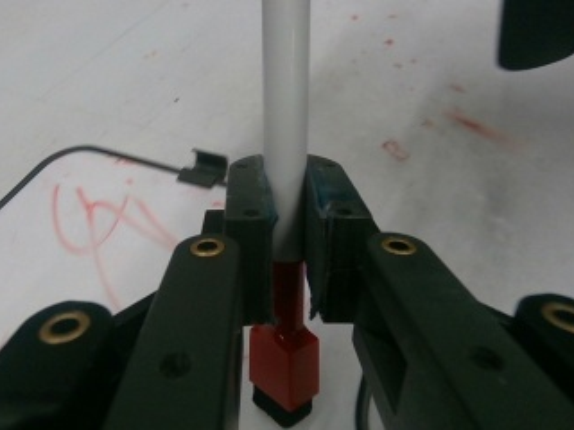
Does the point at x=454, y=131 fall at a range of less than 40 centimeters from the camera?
Yes
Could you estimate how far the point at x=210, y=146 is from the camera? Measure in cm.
Approximately 18.8 centimeters
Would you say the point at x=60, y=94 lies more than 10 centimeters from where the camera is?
Yes
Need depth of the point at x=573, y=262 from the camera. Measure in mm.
Approximately 149 millimeters
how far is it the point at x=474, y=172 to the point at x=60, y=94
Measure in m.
Approximately 0.224 meters
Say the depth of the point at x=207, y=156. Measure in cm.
Approximately 17.5 centimeters
